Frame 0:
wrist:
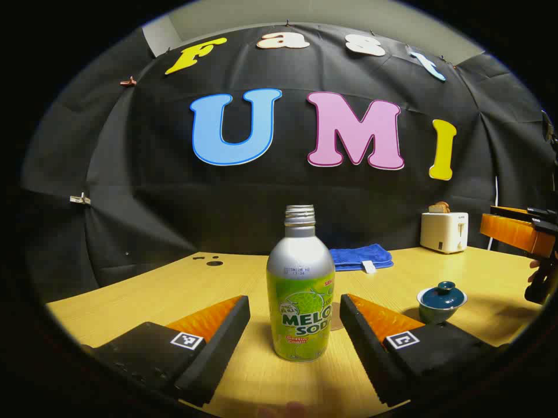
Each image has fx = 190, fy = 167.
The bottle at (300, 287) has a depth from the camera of 0.136 m.
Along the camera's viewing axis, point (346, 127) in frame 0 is 0.486 m out.
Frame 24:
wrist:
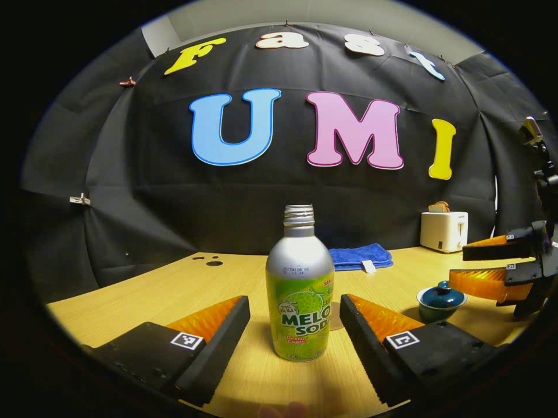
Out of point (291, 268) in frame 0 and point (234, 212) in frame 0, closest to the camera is point (291, 268) in frame 0.
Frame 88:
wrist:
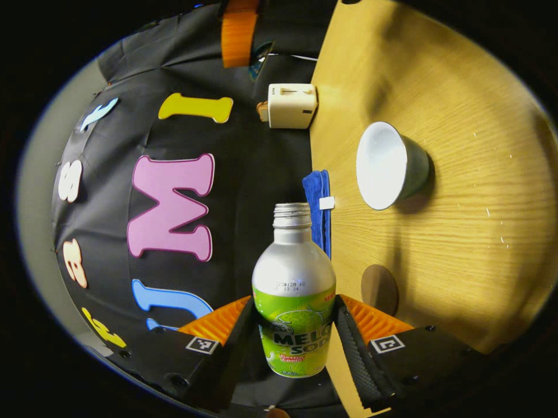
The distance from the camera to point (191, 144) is 0.454 m.
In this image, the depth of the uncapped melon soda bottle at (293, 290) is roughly 0.096 m.
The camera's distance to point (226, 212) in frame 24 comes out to 0.556 m.
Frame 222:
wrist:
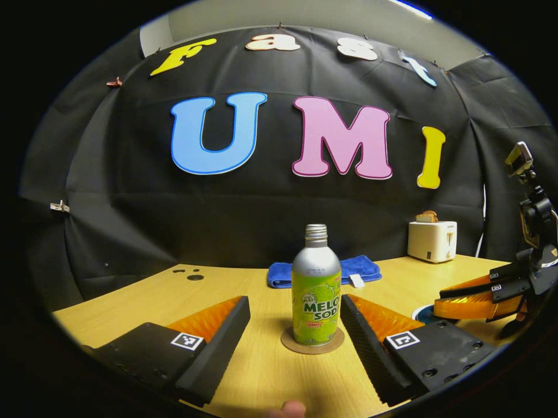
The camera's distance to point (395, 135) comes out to 0.533 m.
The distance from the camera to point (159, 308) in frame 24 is 0.243 m.
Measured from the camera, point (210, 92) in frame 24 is 0.500 m away.
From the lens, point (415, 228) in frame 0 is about 0.535 m away.
